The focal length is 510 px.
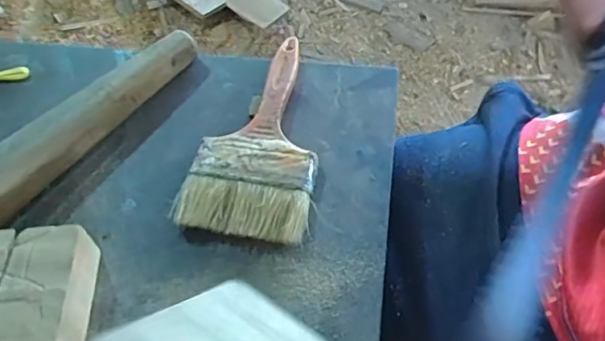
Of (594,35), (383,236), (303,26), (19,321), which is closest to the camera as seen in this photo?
(594,35)

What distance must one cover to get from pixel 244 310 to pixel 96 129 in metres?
0.195

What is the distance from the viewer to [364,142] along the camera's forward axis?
1.273ft

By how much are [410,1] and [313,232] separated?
1.475 metres

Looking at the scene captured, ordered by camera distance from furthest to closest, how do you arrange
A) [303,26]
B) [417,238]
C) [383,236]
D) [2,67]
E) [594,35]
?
1. [303,26]
2. [2,67]
3. [417,238]
4. [383,236]
5. [594,35]

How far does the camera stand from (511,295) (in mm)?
345

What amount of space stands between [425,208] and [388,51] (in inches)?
47.55

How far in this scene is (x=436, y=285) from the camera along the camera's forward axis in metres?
0.368

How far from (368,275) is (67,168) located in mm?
238

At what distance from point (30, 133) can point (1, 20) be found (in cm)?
150.3

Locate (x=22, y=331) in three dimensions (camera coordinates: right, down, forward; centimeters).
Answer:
(-15.7, 9.0, 28.6)

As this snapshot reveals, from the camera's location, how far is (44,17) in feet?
5.434

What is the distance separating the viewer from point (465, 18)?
5.206ft

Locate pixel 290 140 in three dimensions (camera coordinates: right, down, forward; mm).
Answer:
(-9, -23, 389)

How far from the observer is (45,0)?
166.6cm

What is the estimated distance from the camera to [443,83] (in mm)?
1434

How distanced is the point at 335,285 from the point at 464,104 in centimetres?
116.5

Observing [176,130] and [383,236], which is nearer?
[383,236]

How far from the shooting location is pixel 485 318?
346mm

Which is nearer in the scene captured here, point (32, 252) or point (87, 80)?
point (32, 252)

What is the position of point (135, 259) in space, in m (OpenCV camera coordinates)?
(-0.113, 0.060, 0.345)

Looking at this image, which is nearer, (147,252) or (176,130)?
(147,252)

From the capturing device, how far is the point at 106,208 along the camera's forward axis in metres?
0.369
